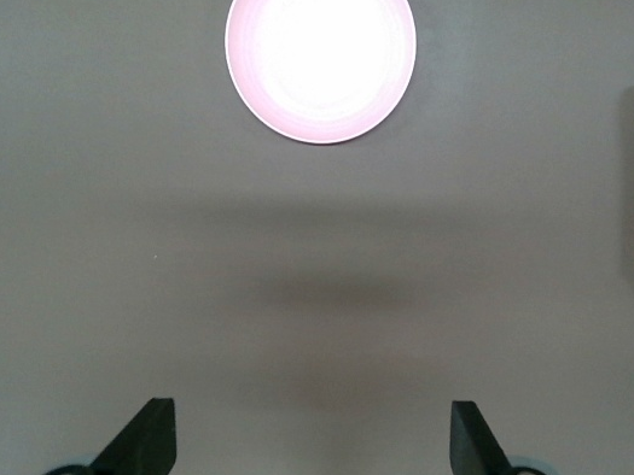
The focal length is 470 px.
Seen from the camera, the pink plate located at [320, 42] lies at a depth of 19 inches.
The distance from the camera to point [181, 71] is 20 inches.
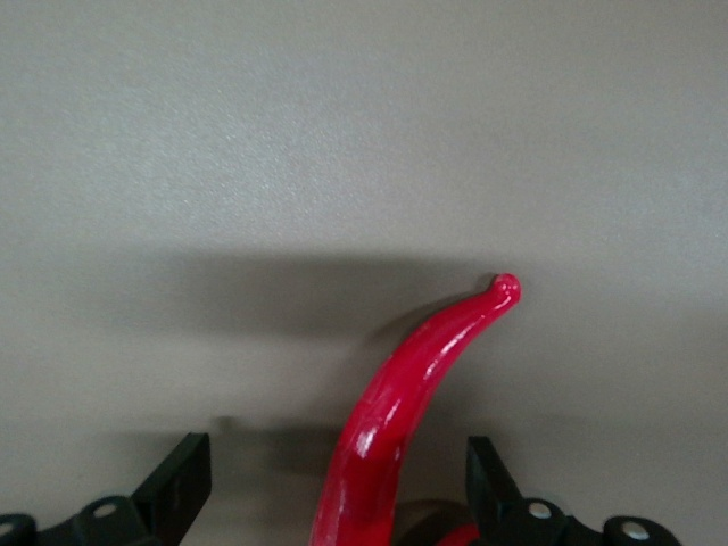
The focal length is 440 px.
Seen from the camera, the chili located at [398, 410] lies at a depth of 6 inches.
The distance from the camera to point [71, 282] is 6 inches.
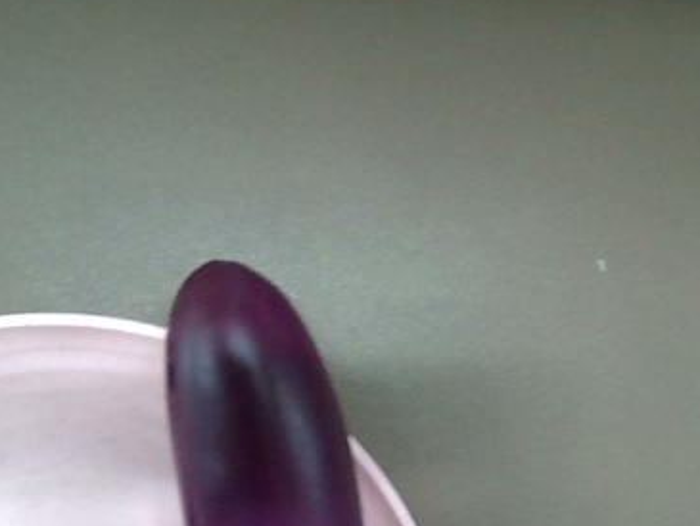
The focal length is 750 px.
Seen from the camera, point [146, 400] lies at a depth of 7 inches.
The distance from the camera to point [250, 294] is 6 inches.
